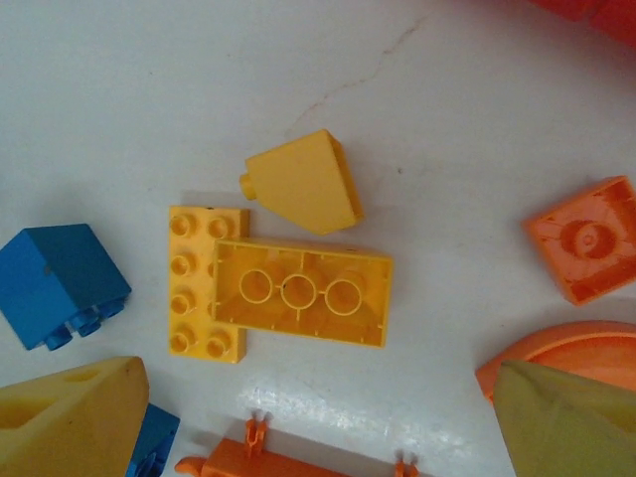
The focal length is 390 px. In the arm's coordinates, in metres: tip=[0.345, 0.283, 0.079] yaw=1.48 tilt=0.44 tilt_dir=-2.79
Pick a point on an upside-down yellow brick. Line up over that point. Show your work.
Upside-down yellow brick: at (303, 293)
Where the gripper would land: (345, 326)
Offset right in the image ≈ -0.016 m
Offset up in the image ≈ 0.011 m
Image right, in the arm's axes = (cos(yaw), sin(yaw)) = (cos(1.48), sin(1.48)) = (0.091, 0.996)
Image up, in the arm's axes = (-sin(yaw), cos(yaw)) = (-0.996, 0.091)
Move = offset right × image right + offset up × image up = -0.016 × (0.091, 0.996) + 0.011 × (-0.996, 0.091) = (-0.012, -0.015) m
New position = tip + move = (0.345, 0.283) + (-0.012, -0.015) = (0.333, 0.268) m
Length of the move = √((-0.012)² + (-0.015)²) = 0.019 m
Lined up before the move (within 0.02 m)? 0.019 < 0.02, so yes
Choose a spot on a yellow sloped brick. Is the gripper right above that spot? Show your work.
Yellow sloped brick: at (301, 181)
Where the gripper would land: (345, 326)
Offset right in the image ≈ -0.013 m
Offset up in the image ≈ 0.049 m
Image right, in the arm's axes = (cos(yaw), sin(yaw)) = (cos(1.48), sin(1.48)) = (0.091, 0.996)
Image up, in the arm's axes = (-sin(yaw), cos(yaw)) = (-0.996, 0.091)
Move = offset right × image right + offset up × image up = -0.013 × (0.091, 0.996) + 0.049 × (-0.996, 0.091) = (-0.050, -0.008) m
New position = tip + move = (0.345, 0.283) + (-0.050, -0.008) = (0.295, 0.275) m
Length of the move = √((-0.050)² + (-0.008)²) = 0.051 m
Lined up (within 0.02 m)? 0.051 ≥ 0.02, so no
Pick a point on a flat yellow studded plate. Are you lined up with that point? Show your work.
Flat yellow studded plate: at (199, 298)
Where the gripper would land: (345, 326)
Offset right in the image ≈ -0.062 m
Offset up in the image ≈ 0.004 m
Image right, in the arm's axes = (cos(yaw), sin(yaw)) = (cos(1.48), sin(1.48)) = (0.091, 0.996)
Image up, in the arm's axes = (-sin(yaw), cos(yaw)) = (-0.996, 0.091)
Move = offset right × image right + offset up × image up = -0.062 × (0.091, 0.996) + 0.004 × (-0.996, 0.091) = (-0.010, -0.061) m
New position = tip + move = (0.345, 0.283) + (-0.010, -0.061) = (0.335, 0.222) m
Length of the move = √((-0.010)² + (-0.061)²) = 0.062 m
Lined up (within 0.02 m)? 0.062 ≥ 0.02, so no
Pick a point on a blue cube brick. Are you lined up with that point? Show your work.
Blue cube brick: at (60, 283)
Where the gripper would land: (345, 326)
Offset right in the image ≈ -0.108 m
Offset up in the image ≈ 0.012 m
Image right, in the arm's axes = (cos(yaw), sin(yaw)) = (cos(1.48), sin(1.48)) = (0.091, 0.996)
Image up, in the arm's axes = (-sin(yaw), cos(yaw)) = (-0.996, 0.091)
Move = offset right × image right + offset up × image up = -0.108 × (0.091, 0.996) + 0.012 × (-0.996, 0.091) = (-0.022, -0.106) m
New position = tip + move = (0.345, 0.283) + (-0.022, -0.106) = (0.323, 0.177) m
Length of the move = √((-0.022)² + (-0.106)²) = 0.108 m
Lined up (within 0.02 m)? 0.108 ≥ 0.02, so no
